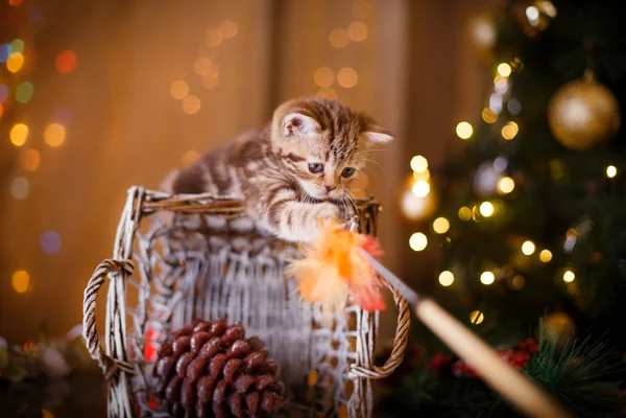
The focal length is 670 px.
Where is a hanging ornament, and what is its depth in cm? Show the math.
Position in the image: (583, 114)
Endpoints: (559, 141), (606, 88)
Size in the image = √((606 − 559)² + (141 − 88)²) = 71 px
Actual size ≈ 7.2 cm
Distance = focal length × actual size / size in the image = 670 × 7.2 / 71 = 67.9 cm
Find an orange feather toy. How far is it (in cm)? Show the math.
Position in the image: (339, 270)
Endpoints: (310, 246), (384, 305)
Size in the image = √((384 − 310)² + (305 − 246)²) = 95 px
Actual size ≈ 6.8 cm
Distance = focal length × actual size / size in the image = 670 × 6.8 / 95 = 48.0 cm
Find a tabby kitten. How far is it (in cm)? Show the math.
Position in the image: (289, 166)
Endpoints: (168, 191), (389, 133)
Size in the image = √((389 − 168)² + (191 − 133)²) = 228 px
Actual size ≈ 18.9 cm
Distance = focal length × actual size / size in the image = 670 × 18.9 / 228 = 55.5 cm
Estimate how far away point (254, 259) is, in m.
0.61
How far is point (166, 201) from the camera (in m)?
0.53
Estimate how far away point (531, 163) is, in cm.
80.4
